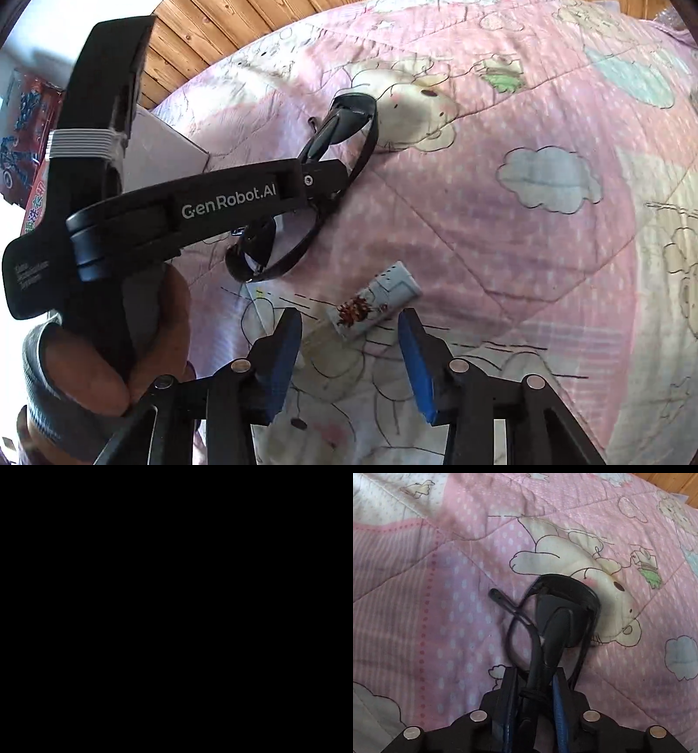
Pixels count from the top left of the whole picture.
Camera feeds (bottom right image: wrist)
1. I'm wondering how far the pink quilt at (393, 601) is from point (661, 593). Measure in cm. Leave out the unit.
22.4
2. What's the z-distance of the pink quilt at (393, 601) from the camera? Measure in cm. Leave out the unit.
12.1
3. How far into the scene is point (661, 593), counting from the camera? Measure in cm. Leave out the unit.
18.4
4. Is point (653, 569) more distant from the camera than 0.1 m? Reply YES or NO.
YES
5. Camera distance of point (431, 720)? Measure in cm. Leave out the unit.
10.1
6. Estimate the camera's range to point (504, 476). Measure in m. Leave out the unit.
0.195
